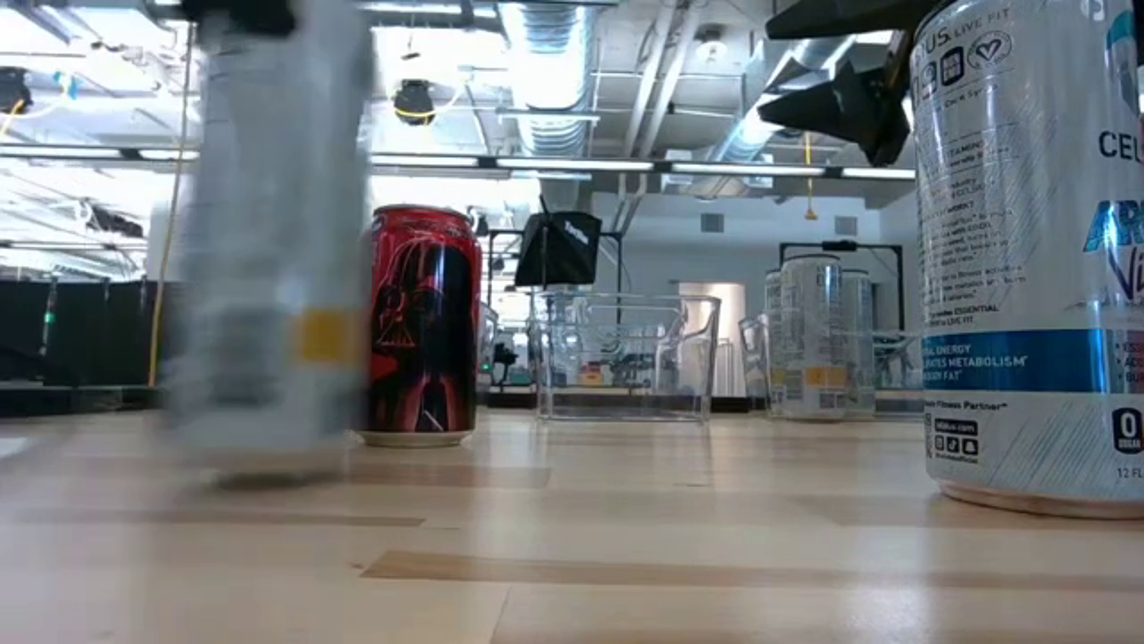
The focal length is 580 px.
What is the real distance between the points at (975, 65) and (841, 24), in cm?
9.2
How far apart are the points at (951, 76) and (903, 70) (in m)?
0.031
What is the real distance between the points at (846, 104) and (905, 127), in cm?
4.2
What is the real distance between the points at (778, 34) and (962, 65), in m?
0.109
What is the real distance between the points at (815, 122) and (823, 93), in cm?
2.5
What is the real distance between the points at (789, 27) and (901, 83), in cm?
10.6
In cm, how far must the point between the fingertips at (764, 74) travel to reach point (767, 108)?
3.3
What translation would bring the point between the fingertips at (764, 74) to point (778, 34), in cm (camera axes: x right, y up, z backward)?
-0.3, 0.7, 3.4
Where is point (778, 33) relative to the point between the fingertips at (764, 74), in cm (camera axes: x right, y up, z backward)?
-0.4, 0.8, 3.6
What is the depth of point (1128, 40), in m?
0.334
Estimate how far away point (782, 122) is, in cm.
38.6
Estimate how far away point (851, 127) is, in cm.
37.6
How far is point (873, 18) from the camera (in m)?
0.302
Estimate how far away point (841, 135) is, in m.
0.384
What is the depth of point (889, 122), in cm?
40.5
